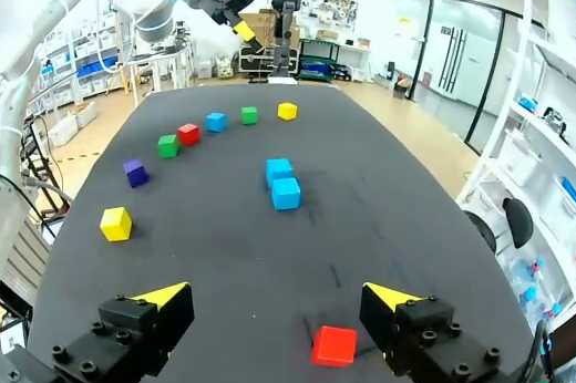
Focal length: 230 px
Measured from the camera, the closer of the small blue cube at (286, 189) and the green cube at (168, 145) is the small blue cube.
